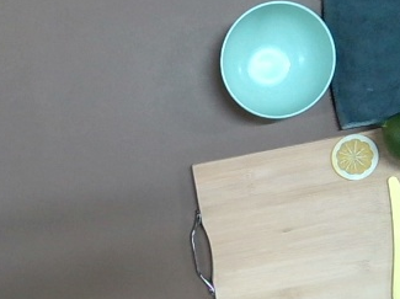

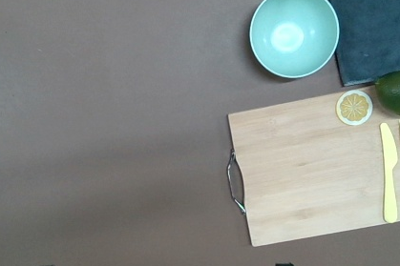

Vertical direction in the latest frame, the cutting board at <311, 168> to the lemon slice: up.
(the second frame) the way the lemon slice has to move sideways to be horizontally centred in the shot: left.
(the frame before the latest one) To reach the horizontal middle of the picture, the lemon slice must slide left.
